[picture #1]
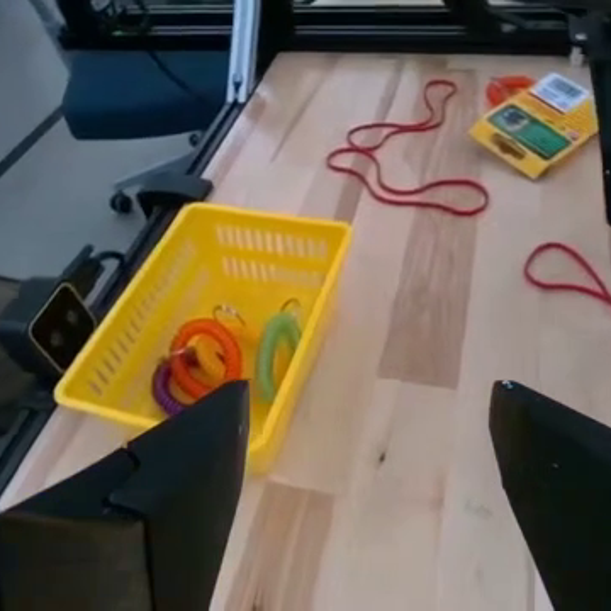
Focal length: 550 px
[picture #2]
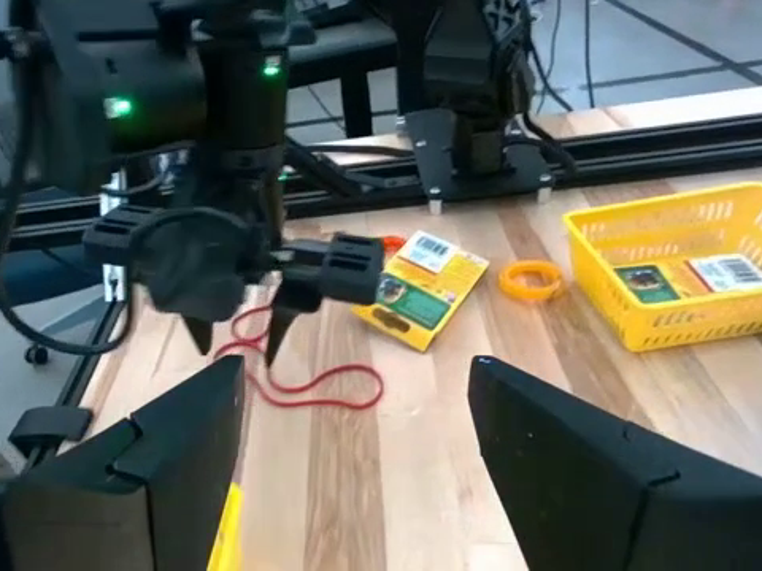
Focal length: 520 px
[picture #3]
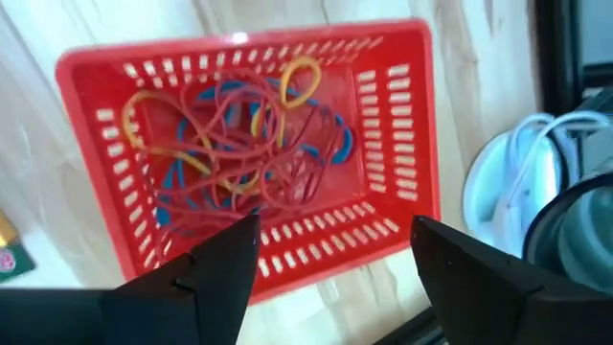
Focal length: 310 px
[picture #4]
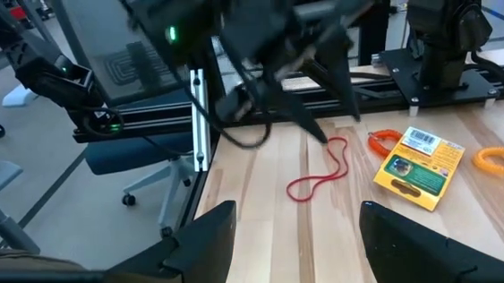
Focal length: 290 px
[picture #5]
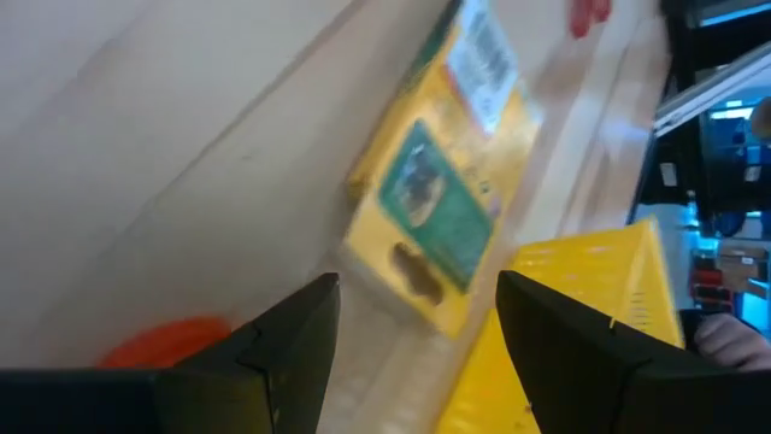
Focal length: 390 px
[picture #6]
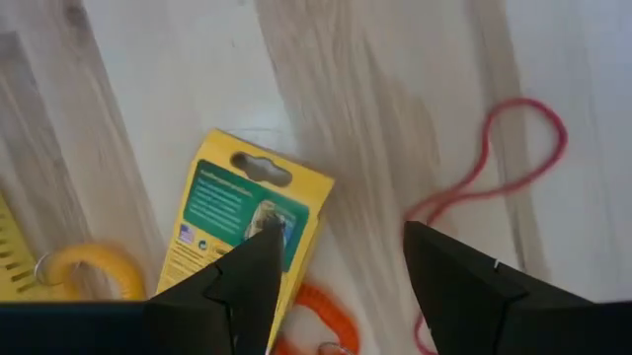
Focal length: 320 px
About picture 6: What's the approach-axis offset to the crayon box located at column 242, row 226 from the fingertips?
roughly 3.9cm
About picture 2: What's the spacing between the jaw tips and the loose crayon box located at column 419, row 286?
roughly 32.5cm
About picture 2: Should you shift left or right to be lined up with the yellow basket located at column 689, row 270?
right
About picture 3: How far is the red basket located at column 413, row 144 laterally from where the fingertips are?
4.7cm to the right
